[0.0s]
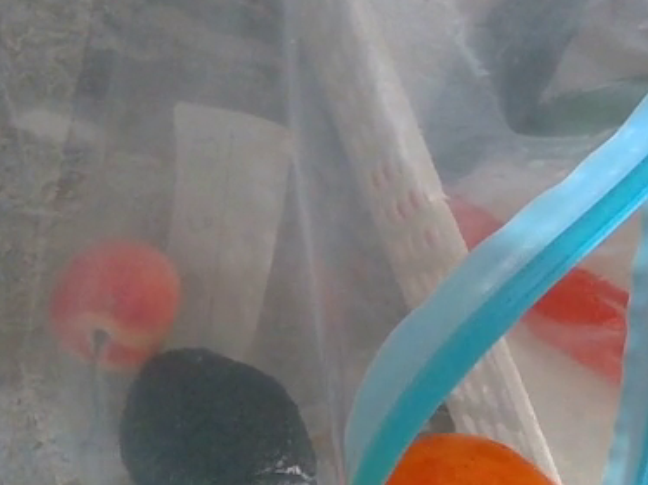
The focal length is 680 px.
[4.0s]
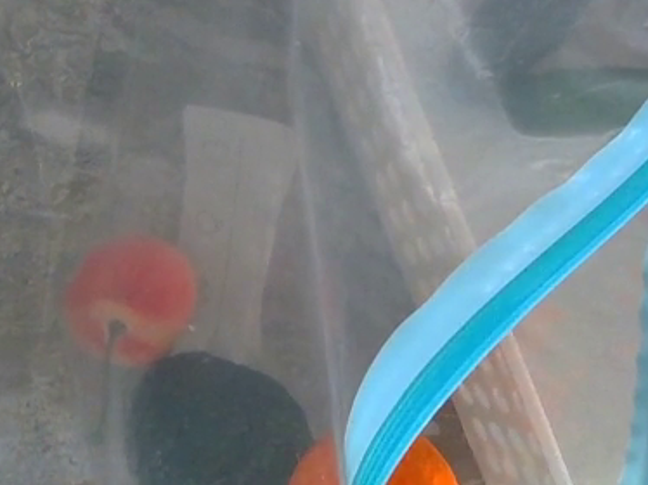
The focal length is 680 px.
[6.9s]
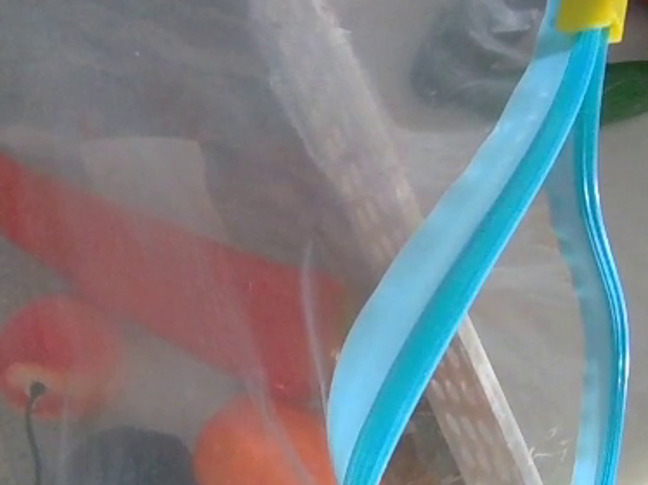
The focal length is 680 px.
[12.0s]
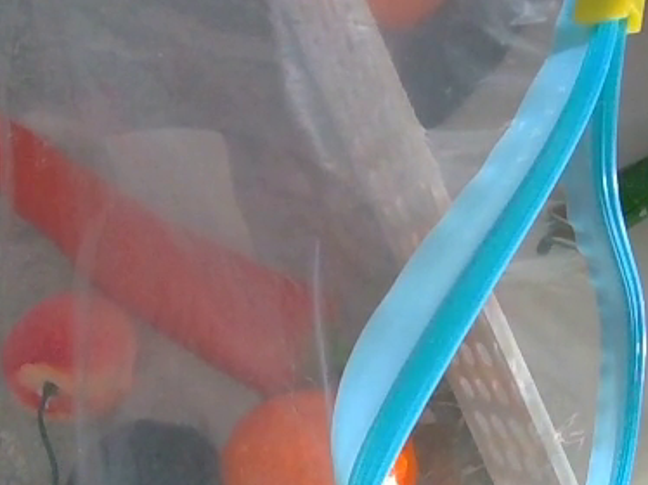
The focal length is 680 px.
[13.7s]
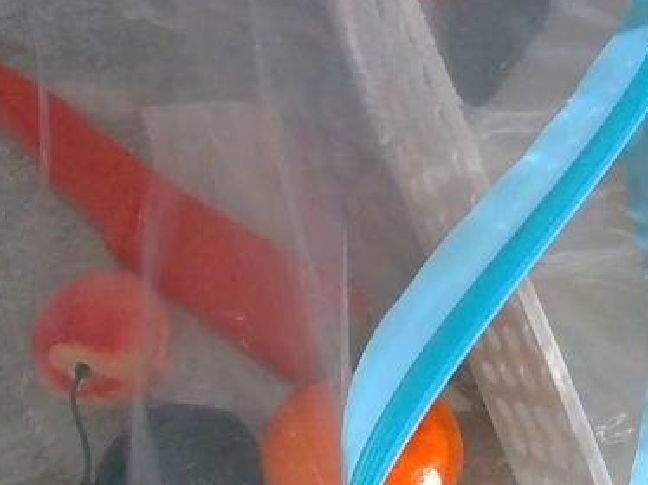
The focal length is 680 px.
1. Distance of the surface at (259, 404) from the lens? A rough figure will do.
approx. 0.25 m
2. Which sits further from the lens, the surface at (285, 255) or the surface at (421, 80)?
the surface at (285, 255)
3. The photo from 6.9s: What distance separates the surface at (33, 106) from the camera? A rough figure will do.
approx. 0.27 m
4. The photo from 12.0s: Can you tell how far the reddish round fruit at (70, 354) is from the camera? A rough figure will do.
approx. 0.25 m
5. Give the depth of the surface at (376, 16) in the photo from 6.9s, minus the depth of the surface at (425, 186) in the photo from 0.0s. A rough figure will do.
0.10 m
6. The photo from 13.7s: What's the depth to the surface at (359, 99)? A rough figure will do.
approx. 0.28 m
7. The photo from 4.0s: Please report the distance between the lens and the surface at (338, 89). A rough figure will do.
approx. 0.28 m
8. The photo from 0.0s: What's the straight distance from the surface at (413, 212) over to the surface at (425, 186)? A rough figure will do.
approx. 0.02 m
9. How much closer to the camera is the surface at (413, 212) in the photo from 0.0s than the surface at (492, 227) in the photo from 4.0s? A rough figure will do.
0.06 m
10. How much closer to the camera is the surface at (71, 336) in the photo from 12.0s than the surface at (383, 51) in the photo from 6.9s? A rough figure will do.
0.05 m
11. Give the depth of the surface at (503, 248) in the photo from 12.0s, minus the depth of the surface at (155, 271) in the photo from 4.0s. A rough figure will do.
-0.17 m
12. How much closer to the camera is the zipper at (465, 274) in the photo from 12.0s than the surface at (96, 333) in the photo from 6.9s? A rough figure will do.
0.17 m
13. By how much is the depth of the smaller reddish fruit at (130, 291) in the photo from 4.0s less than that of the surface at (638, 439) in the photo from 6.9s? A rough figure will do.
0.04 m
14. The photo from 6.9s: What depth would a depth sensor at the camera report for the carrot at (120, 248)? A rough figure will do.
approx. 0.27 m
